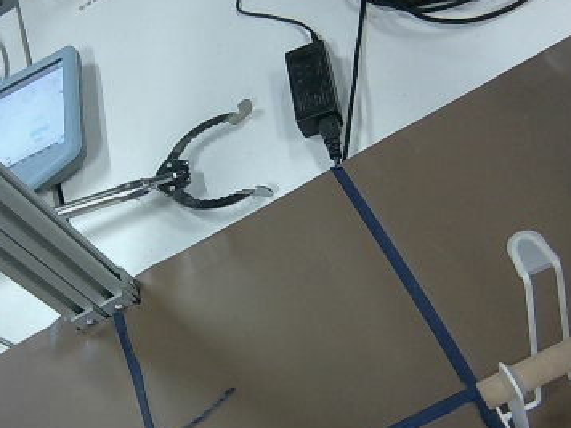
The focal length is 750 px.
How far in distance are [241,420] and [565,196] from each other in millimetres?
300

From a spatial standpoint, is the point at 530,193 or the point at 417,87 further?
the point at 417,87

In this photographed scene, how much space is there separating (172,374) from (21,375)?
16.2 centimetres

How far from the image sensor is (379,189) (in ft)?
2.114

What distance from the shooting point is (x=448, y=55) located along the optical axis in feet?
2.609

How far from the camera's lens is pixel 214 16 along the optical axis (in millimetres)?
966

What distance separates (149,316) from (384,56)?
1.260 ft

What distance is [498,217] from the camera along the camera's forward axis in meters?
0.596

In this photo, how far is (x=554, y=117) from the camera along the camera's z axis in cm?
62.4

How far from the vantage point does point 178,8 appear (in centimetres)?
100.1

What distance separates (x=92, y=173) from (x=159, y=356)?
33.7 centimetres

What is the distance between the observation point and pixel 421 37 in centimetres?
82.2

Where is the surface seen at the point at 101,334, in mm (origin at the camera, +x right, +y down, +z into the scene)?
(-167, 110, 666)

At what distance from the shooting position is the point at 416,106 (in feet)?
2.547

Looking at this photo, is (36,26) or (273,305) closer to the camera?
(273,305)

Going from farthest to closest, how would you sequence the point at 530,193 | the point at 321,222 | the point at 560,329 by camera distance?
the point at 321,222
the point at 530,193
the point at 560,329

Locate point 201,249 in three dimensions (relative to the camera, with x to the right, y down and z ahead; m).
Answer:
(-0.077, 0.032, 0.677)

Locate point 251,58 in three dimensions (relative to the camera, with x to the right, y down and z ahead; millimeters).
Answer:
(-42, -186, 900)

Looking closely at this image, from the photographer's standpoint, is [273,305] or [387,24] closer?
[273,305]

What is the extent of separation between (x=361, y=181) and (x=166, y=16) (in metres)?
0.478

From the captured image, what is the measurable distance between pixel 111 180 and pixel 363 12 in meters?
0.350

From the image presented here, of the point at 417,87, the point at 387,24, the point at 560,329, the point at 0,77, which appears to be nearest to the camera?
the point at 560,329

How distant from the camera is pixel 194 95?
2.959 feet
